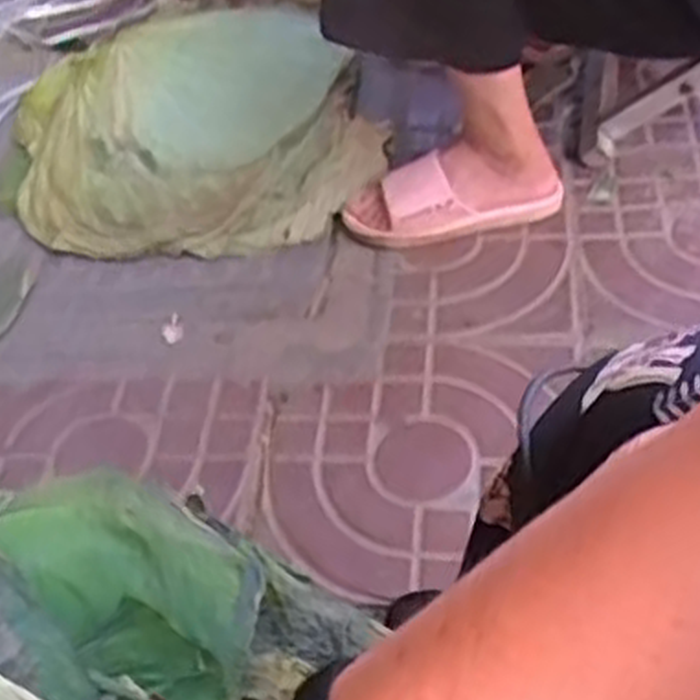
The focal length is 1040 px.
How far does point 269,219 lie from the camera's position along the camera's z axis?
1.221 metres

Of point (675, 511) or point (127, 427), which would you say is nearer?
point (675, 511)

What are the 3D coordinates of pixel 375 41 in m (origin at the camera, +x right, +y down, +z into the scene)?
(0.025, -0.300, 1.008)

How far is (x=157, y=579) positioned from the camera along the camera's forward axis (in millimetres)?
600

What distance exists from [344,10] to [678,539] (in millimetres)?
817

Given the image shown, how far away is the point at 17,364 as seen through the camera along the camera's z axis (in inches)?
44.72

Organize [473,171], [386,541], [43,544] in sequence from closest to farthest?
[43,544]
[386,541]
[473,171]

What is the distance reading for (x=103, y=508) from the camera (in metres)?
0.635

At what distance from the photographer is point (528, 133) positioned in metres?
1.152

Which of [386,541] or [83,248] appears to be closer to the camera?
[386,541]

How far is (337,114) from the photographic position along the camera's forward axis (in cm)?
127.9

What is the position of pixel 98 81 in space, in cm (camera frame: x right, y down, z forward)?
(-32.9, -35.1, 136.2)

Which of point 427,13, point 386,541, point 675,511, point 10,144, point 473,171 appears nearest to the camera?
point 675,511

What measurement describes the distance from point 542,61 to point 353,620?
951 millimetres

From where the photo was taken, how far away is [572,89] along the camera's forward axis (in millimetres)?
1392

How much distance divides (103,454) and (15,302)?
267 millimetres

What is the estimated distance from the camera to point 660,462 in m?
0.293

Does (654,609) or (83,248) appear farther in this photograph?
(83,248)

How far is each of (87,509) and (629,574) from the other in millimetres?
425

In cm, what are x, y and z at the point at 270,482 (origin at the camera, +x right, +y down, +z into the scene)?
(-7.5, 12.6, 98.9)

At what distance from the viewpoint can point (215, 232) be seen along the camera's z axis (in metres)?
1.227

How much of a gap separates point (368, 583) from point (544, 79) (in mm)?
797

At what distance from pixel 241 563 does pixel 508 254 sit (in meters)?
0.625
